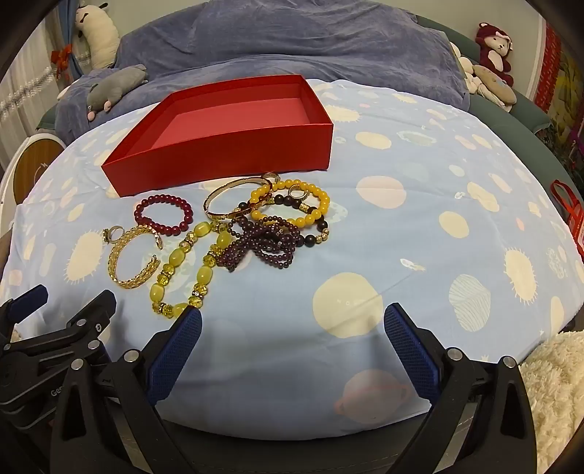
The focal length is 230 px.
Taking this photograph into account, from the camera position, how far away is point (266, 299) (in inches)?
5.55

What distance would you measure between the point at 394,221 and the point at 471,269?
0.272ft

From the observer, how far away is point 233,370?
0.114m

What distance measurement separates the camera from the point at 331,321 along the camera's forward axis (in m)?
0.132

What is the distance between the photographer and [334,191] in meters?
0.197

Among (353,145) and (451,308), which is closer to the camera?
(451,308)

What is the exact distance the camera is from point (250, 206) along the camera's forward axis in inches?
6.77

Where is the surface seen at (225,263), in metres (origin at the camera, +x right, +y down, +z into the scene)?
(-0.048, 0.013, 0.153)

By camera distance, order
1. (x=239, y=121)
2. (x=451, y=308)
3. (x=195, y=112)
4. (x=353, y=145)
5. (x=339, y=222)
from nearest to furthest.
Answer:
(x=451, y=308), (x=339, y=222), (x=353, y=145), (x=239, y=121), (x=195, y=112)

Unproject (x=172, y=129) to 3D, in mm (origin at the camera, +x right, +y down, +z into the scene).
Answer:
(-197, -188, 294)

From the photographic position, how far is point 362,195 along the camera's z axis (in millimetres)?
194

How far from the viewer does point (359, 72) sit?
73.3cm

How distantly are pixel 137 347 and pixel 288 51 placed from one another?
4.427ft

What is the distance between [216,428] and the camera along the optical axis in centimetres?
9.2

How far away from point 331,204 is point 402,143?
16.7cm

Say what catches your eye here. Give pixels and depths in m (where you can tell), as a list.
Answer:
- amber bead bracelet (292, 202)
- thin gold bangle (234, 201)
- yellow bead bracelet (190, 266)
- dark red bead bracelet (162, 219)
- gold open cuff (133, 257): 0.159 m
- empty red box (219, 160): 0.191 m

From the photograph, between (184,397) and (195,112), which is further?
(195,112)

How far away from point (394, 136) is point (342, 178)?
141mm
